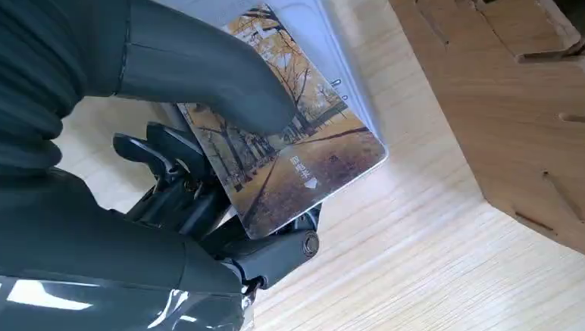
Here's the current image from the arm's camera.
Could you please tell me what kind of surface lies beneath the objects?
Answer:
It is a pale surface with a wood-grain look.
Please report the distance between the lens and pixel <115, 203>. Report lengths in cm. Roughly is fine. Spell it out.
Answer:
twenty centimetres
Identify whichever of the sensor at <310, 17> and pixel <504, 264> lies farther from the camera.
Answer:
pixel <504, 264>
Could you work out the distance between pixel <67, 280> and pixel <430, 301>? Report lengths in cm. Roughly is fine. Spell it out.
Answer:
twenty-three centimetres
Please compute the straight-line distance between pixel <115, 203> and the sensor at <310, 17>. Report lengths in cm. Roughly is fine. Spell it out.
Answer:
sixteen centimetres
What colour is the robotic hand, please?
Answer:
Black or very dark grey.
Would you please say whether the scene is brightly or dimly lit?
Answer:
Brightly lit.
